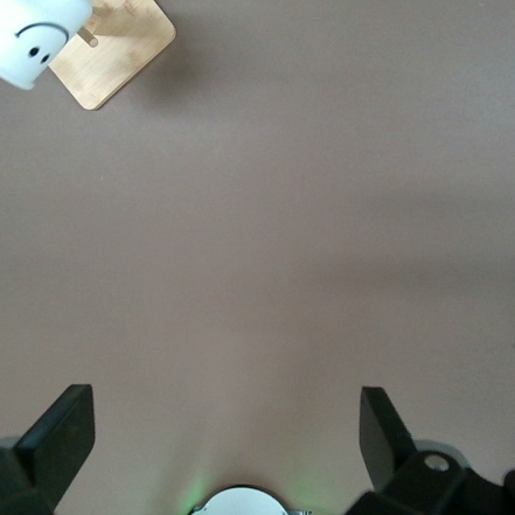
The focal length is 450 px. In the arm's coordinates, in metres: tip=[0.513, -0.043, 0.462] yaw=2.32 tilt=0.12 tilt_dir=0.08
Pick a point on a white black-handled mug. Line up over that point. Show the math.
White black-handled mug: at (14, 25)
Where the gripper would land: (274, 222)
Gap right in the picture ~ -0.166 m
Gap up in the picture ~ 0.183 m
Picture right, in the arm's axes = (cos(yaw), sin(yaw)) = (cos(2.32), sin(2.32)) = (-0.681, 0.732)
Picture up, in the arm's axes = (-sin(yaw), cos(yaw)) = (-0.732, -0.681)
Move = gap right * picture right + gap up * picture up = -0.166 * (-0.681, 0.732) + 0.183 * (-0.732, -0.681) = (-0.021, -0.246) m
Goal = tip + move = (0.513, -0.043) + (-0.021, -0.246) = (0.492, -0.289) m
Distance to move = sqrt((-0.021)**2 + (-0.246)**2) = 0.247 m
Lined up already (within 0.02 m)? 0.247 >= 0.02, so no
